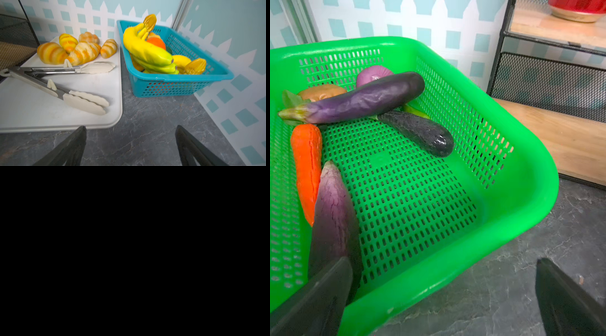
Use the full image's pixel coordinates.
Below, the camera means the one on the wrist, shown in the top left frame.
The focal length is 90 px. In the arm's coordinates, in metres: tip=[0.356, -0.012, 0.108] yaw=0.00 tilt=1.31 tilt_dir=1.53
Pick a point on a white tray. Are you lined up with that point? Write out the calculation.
White tray: pixel (43, 115)
Where the gripper would land, going straight down: (121, 156)
Offset right in the picture ≈ -0.158 m
Offset up in the picture ≈ 0.057 m
Picture right, in the arm's axes = (cos(yaw), sin(yaw)) = (cos(0.00), sin(0.00)) = (1.000, 0.000)
Picture up, in the arm's axes = (-sin(yaw), cos(yaw)) = (0.000, 1.000)
Move = offset right × picture right + offset up × picture up = -0.158 × (1.000, 0.000) + 0.057 × (0.000, 1.000) = (-0.158, 0.057) m
New position = tip + move = (0.356, -0.012) + (-0.158, 0.057) = (0.198, 0.045) m
Distance to move = √((-0.158)² + 0.057²) = 0.168 m
Lined up (within 0.02 m)? 0.168 ≥ 0.02, so no
